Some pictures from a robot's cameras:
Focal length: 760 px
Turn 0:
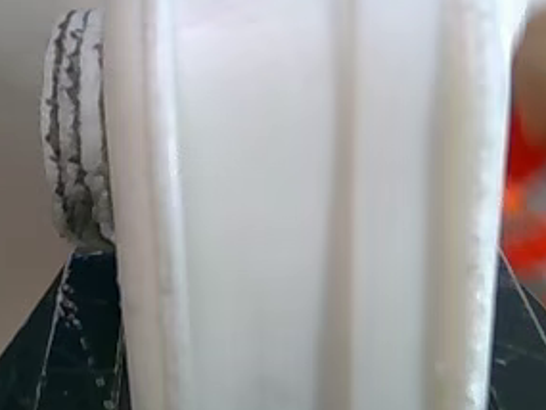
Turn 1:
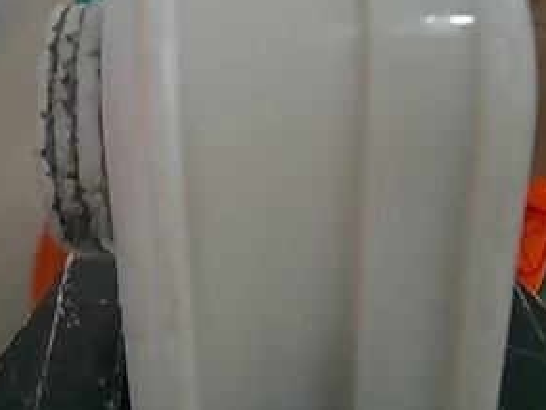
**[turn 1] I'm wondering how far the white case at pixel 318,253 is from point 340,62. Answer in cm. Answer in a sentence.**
The distance is about 1.5 cm.

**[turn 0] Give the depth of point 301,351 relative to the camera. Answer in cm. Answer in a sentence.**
I'd say 5.9 cm.

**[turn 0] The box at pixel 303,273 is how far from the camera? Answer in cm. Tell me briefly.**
Looks like 5.9 cm.

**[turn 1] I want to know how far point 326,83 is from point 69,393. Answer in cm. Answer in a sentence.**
I'd say 3.3 cm.

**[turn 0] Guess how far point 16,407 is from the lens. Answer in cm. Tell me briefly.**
About 6.1 cm from the camera.

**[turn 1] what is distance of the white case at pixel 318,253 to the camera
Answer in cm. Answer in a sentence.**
The camera is 5.9 cm from the white case at pixel 318,253.

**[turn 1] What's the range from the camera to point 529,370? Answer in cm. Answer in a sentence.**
Point 529,370 sits about 7.1 cm away.

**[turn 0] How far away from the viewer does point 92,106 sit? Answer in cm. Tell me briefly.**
Somewhere near 6.7 cm.

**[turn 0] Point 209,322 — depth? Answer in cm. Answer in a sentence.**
It's about 5.8 cm away.

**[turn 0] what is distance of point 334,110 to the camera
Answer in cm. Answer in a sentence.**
It's about 6.0 cm away.

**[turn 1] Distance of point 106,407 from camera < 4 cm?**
nope

